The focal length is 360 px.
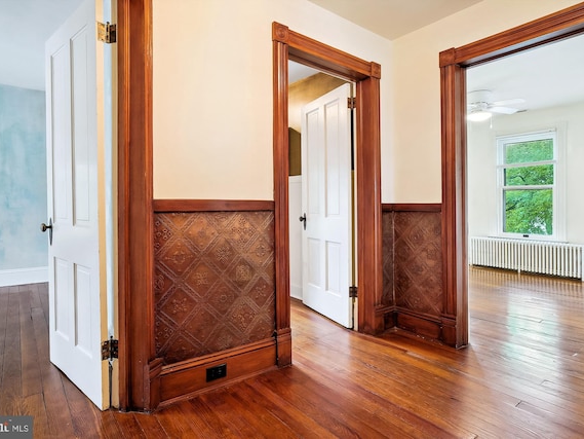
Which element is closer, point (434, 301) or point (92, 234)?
point (92, 234)

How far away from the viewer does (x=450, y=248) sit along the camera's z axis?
2724mm

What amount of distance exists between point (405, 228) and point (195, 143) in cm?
190

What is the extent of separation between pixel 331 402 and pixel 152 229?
4.28 ft

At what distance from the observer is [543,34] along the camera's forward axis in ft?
7.45

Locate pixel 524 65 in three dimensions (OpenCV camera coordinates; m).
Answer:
(2.48, -1.64, 3.83)

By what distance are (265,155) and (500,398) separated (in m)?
1.93

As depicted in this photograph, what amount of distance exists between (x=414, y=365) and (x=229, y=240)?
4.82ft

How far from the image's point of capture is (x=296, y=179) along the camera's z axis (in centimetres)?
408

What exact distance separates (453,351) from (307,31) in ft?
8.26

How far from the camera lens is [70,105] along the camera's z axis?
204 centimetres

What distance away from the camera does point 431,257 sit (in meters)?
2.87

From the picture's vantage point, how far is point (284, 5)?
2394 millimetres

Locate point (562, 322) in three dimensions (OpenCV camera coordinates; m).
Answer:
(2.44, 0.92, 3.24)

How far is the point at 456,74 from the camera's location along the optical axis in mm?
2724

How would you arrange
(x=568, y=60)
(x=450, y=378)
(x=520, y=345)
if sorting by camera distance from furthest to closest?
(x=568, y=60)
(x=520, y=345)
(x=450, y=378)

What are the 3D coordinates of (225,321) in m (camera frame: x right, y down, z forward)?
(-0.40, 0.60, 2.12)

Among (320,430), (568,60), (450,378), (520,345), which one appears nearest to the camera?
(320,430)

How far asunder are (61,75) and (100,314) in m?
1.44

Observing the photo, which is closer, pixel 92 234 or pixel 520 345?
pixel 92 234

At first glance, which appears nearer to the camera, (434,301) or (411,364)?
(411,364)

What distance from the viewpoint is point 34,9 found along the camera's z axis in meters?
2.95

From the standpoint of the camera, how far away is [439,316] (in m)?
2.80
